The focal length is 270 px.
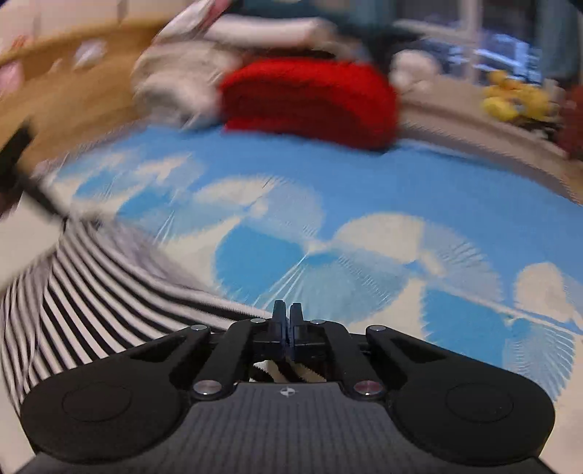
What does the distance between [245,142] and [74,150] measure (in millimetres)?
849

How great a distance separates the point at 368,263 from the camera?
37.0cm

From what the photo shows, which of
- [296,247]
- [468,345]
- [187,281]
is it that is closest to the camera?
[468,345]

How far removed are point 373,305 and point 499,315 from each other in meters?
0.18

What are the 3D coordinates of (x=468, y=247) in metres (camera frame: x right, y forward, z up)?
(0.303, 0.395, -0.006)

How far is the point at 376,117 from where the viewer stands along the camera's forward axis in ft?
2.28

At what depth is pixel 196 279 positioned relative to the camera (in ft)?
1.09

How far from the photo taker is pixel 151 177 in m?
0.61

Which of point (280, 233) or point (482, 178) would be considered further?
point (482, 178)

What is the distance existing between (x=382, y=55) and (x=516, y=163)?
70.4cm

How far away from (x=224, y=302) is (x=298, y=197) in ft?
0.94

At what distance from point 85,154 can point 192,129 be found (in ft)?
1.61

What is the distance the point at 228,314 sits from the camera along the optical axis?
0.28 metres

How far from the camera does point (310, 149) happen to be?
750mm

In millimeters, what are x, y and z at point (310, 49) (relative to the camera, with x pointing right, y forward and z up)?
(68, 741, 644)

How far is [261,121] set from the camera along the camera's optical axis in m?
0.86

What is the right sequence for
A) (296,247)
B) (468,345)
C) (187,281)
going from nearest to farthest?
(468,345) → (187,281) → (296,247)

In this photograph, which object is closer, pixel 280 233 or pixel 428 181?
pixel 280 233

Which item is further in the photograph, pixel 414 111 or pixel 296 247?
pixel 414 111

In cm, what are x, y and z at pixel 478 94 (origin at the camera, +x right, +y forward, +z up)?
(91.5, 94.1, 72.5)

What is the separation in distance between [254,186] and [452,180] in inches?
19.81

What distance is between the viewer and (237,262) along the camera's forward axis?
14.51 inches

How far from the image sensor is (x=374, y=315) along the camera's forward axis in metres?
0.30
